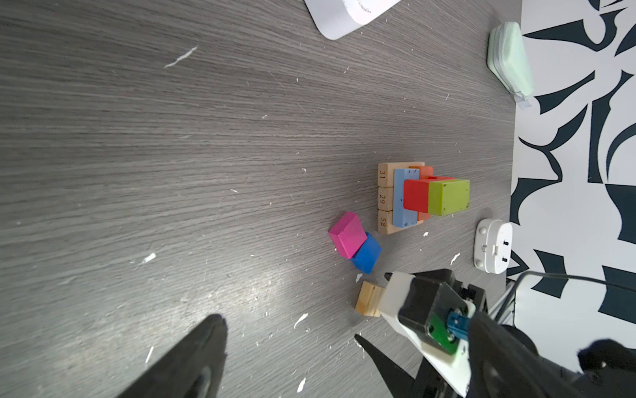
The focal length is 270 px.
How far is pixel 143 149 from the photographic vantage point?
164 millimetres

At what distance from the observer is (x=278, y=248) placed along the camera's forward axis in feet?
0.742

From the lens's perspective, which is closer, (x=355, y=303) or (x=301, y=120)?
(x=301, y=120)

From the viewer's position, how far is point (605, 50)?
1.554 feet

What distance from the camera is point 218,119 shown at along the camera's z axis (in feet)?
0.608

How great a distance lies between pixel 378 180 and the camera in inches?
11.45

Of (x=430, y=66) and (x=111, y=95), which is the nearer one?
(x=111, y=95)

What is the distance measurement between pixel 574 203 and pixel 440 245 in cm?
41.2

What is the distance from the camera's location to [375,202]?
295mm

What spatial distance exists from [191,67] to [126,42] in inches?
1.30

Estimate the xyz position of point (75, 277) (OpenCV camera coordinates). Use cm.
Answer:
(-12.6, 3.8, 15.5)

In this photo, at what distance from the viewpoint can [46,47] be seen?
0.445 ft

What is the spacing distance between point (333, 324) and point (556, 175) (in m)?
0.633

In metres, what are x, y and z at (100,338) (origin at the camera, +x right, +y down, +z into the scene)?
(-0.119, 0.071, 0.165)

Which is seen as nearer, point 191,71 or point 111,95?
point 111,95

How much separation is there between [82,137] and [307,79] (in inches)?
5.95

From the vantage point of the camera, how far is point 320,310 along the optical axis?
0.262 meters

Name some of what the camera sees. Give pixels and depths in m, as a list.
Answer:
- grey wood-grain table [120, 117]: 0.155 m
- lime green block [448, 198]: 0.245 m
- light blue bar [400, 201]: 0.282 m
- orange bar [422, 172]: 0.295 m
